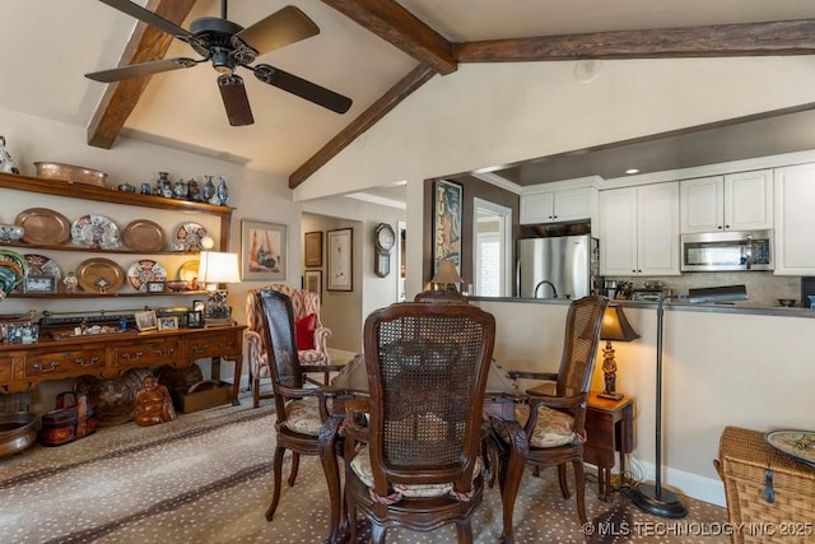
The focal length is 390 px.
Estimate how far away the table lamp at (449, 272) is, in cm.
335.5
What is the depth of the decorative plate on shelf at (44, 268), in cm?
322.7
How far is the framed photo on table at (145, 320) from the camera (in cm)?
351.0
